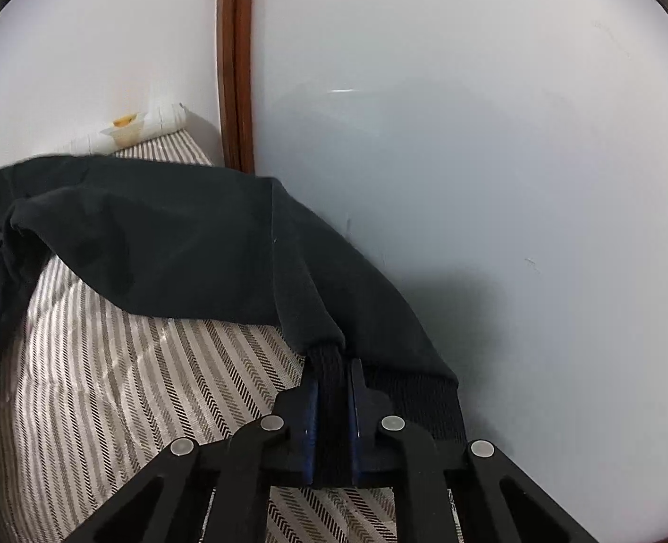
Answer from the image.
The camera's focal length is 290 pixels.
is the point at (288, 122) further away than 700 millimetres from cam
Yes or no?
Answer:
No.
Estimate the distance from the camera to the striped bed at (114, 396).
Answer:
Roughly 106 millimetres from the viewpoint.
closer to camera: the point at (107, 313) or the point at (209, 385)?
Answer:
Looks like the point at (209, 385).
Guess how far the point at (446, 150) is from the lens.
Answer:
179 millimetres, roughly.
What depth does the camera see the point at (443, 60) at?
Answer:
Maybe 147 millimetres.
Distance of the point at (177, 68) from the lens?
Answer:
Its depth is about 328 millimetres.
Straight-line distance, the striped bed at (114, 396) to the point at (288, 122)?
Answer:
Around 358 millimetres.
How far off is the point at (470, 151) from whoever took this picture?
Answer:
Maybe 162 millimetres.
